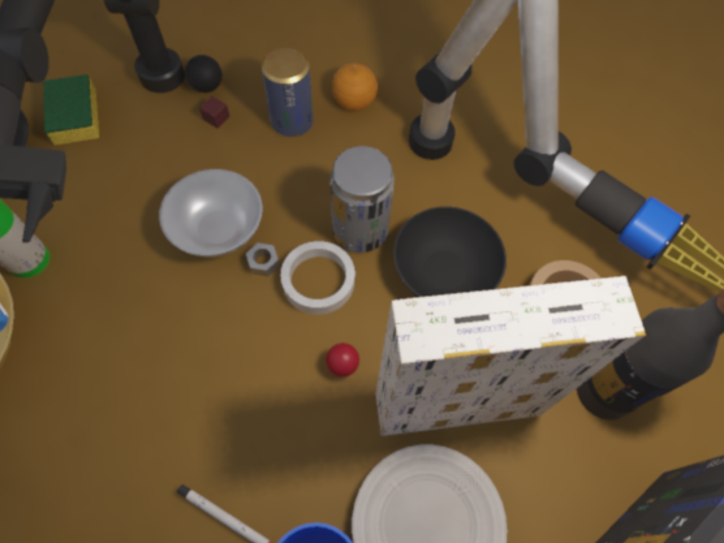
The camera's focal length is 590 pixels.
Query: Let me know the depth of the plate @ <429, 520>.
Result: It's roughly 0.680 m from the lens.
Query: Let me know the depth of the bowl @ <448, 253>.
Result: It's roughly 0.835 m from the lens.
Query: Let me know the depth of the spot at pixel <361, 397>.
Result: It's roughly 0.745 m from the lens.
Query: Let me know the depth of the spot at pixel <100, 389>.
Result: It's roughly 0.743 m from the lens.
